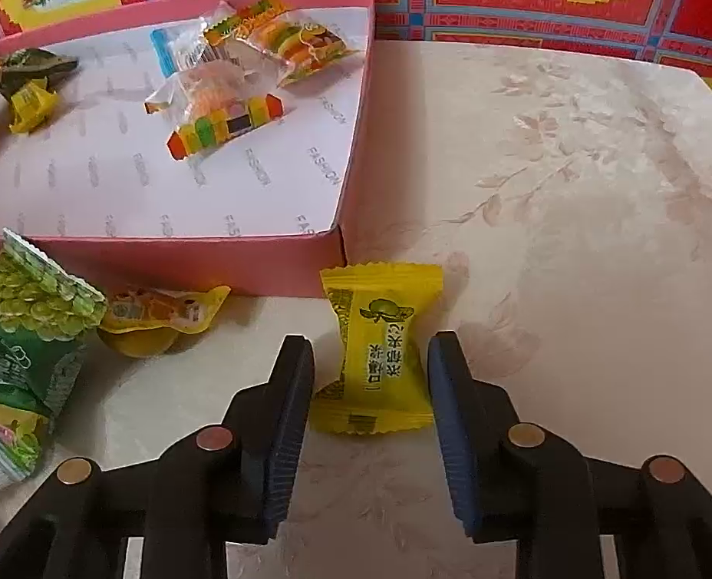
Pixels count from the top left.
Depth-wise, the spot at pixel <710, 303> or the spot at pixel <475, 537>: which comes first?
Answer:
The spot at pixel <475, 537>
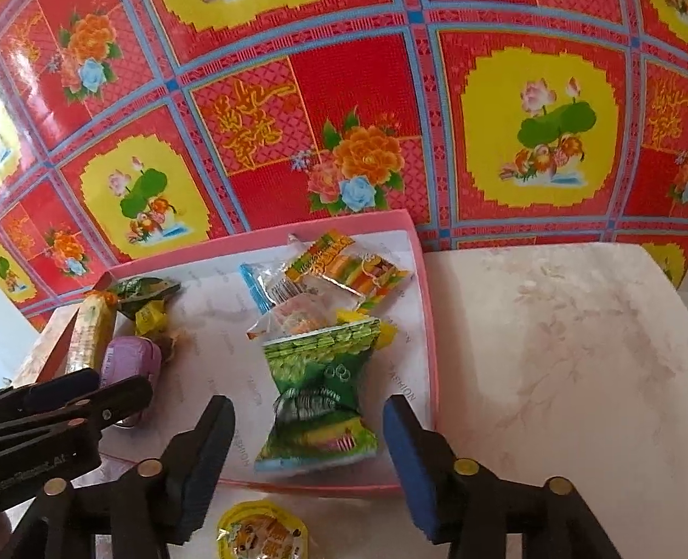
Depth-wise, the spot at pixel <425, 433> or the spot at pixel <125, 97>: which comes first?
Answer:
The spot at pixel <425, 433>
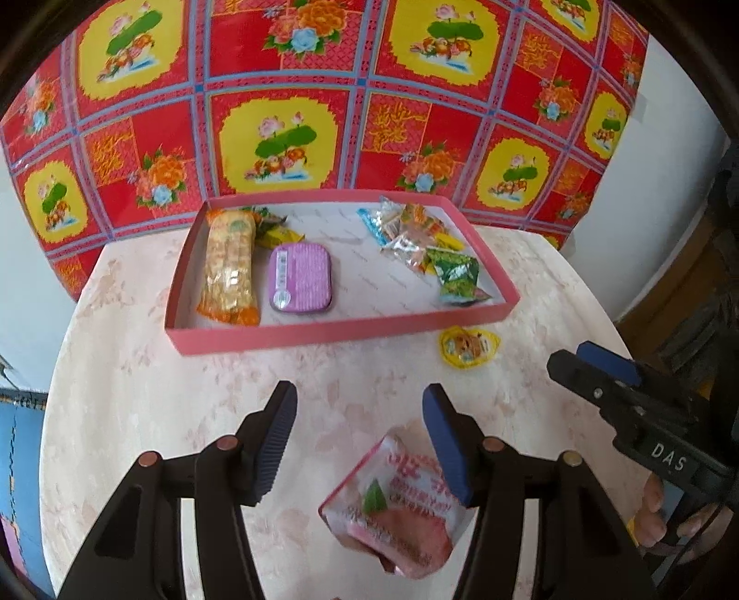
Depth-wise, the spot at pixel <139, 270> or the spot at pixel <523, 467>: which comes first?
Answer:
The spot at pixel <523, 467>
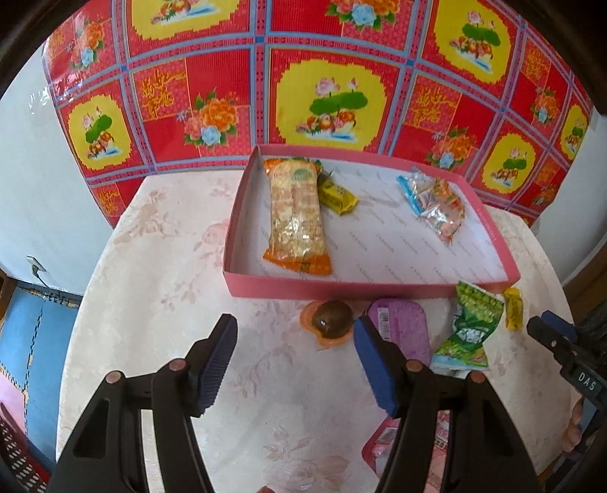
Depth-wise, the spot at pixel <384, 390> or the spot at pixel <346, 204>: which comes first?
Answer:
The spot at pixel <384, 390>
